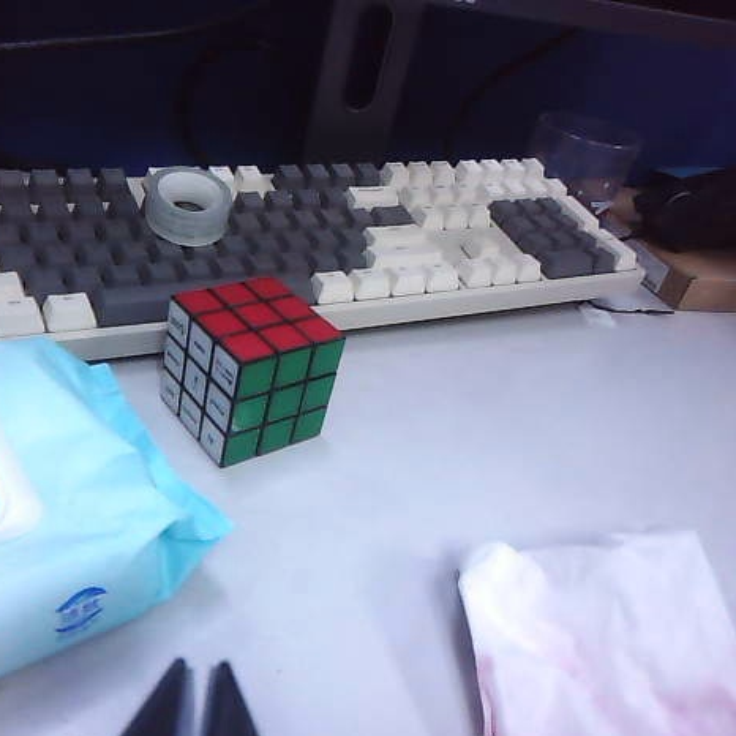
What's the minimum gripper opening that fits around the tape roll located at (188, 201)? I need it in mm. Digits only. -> 46
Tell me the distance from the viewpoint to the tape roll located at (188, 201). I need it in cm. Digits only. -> 41.1
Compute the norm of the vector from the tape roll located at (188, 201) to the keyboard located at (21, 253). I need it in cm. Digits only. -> 10.0
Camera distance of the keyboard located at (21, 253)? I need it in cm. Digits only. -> 36.4
